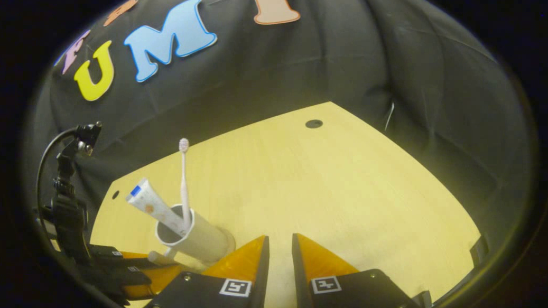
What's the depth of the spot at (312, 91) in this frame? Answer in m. 0.596 m
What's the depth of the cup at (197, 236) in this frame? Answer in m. 0.181 m
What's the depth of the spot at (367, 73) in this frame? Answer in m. 0.524 m
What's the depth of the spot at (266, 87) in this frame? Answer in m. 0.562 m
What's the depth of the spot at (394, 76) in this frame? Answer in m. 0.466 m
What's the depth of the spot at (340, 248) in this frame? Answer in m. 0.210 m
